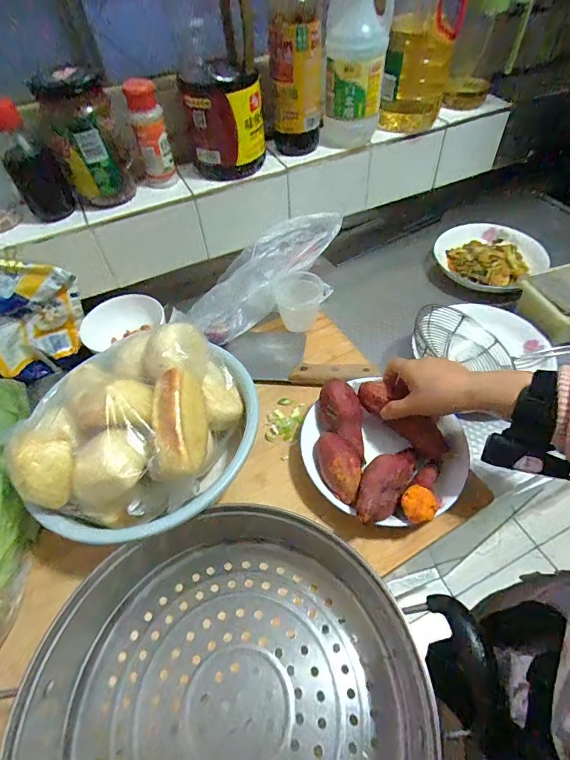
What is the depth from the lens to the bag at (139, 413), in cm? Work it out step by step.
Edge pixels: (25, 502), (222, 363)
True size across the view ≈ 27.0 cm
Size in pixels = √((222 - 25)² + (502 - 363)²) = 241 px
Focal length ≈ 400 px
Distance = focal length · true size / size in pixels = 400 · 27.0 / 241 = 44.8 cm
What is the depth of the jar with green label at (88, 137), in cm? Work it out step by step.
Edge pixels: (58, 66), (107, 208)
True size across the view ≈ 19.6 cm
Size in pixels = √((107 - 58)² + (208 - 66)²) = 150 px
Distance = focal length · true size / size in pixels = 400 · 19.6 / 150 = 52.3 cm
